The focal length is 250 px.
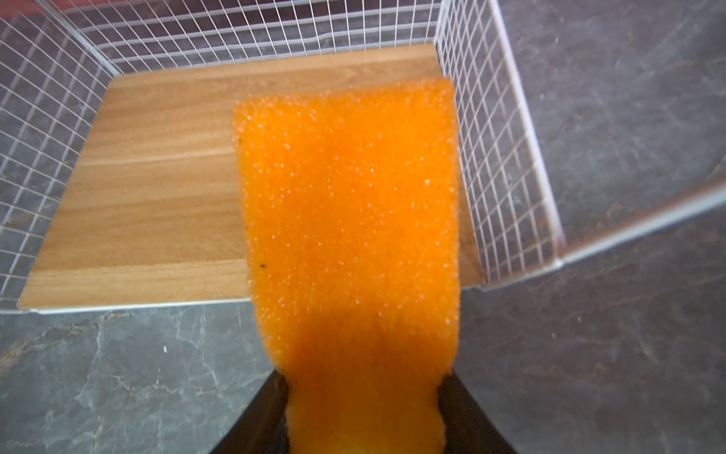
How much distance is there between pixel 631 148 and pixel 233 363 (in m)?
0.303

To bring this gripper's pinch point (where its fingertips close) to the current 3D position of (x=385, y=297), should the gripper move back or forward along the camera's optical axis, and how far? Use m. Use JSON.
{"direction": "back", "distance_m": 0.024}

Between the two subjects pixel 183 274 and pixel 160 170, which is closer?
pixel 183 274

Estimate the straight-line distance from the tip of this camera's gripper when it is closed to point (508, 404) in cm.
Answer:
10.3

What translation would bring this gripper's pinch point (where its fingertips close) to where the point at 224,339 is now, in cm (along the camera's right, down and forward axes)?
(-8.4, 2.0, 6.6)

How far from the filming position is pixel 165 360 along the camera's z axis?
0.159m

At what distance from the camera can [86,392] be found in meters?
0.156

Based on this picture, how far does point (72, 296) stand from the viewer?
16.1 centimetres

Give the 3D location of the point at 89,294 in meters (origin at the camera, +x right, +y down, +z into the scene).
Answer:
(-0.171, 0.044, 0.161)

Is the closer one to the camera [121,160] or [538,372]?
[538,372]

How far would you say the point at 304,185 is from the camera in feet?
0.225

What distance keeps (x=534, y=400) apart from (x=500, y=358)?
24mm

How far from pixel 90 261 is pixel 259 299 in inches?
7.03

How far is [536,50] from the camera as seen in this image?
22.0 centimetres

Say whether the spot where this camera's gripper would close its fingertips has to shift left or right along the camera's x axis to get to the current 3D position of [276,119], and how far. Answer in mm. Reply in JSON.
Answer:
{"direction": "left", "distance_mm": 21}

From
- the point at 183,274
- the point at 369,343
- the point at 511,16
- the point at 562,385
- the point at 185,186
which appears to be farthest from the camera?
the point at 511,16

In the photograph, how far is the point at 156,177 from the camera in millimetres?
187

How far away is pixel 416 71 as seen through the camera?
0.207 m

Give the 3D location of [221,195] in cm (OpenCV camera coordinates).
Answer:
(-9.6, -1.6, 17.8)

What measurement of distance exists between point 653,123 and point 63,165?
1.451 ft

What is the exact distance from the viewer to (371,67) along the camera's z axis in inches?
8.33

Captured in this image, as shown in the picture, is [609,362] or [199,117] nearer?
[609,362]

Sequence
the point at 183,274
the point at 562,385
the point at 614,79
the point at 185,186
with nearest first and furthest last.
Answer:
the point at 562,385, the point at 183,274, the point at 185,186, the point at 614,79

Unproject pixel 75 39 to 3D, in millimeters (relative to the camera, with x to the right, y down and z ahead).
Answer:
(-227, -136, 203)

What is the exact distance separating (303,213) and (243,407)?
0.456 ft

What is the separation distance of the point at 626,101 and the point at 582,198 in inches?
3.63

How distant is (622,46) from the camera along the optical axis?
0.214 m
